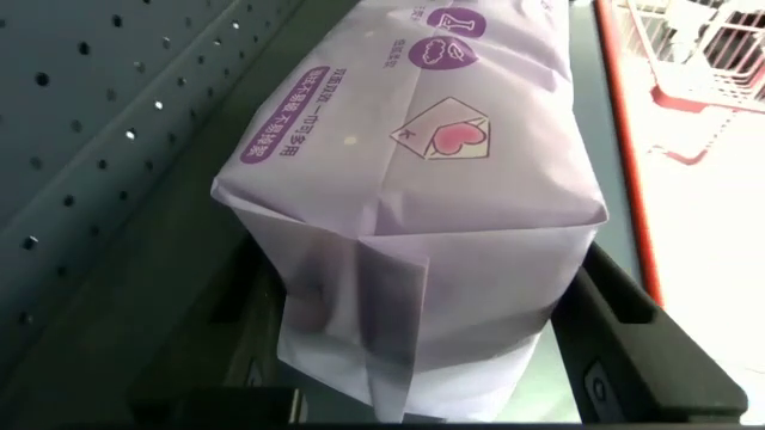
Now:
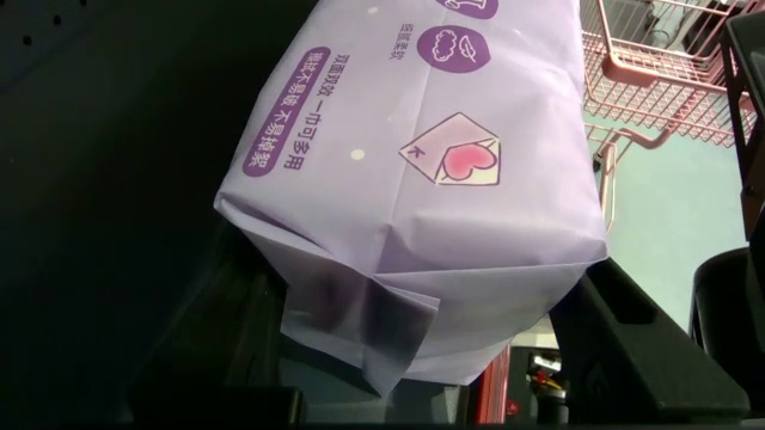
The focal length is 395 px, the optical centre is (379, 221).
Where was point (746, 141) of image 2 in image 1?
out of view
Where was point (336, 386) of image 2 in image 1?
out of view
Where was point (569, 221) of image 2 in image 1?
moved
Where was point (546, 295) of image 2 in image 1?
on the gripper
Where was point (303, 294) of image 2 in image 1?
on the gripper
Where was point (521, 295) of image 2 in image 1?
on the gripper
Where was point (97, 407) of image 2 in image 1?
out of view
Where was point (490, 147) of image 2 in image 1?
moved
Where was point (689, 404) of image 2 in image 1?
on the gripper
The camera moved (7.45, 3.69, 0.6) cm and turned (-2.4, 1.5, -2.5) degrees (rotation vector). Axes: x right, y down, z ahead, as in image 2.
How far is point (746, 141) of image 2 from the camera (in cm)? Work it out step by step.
Match in image 1: out of view, so can't triangulate
Depth ≈ 37.6 cm
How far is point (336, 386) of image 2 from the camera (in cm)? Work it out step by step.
Match in image 1: out of view, so can't triangulate
Depth ≈ 15.3 cm
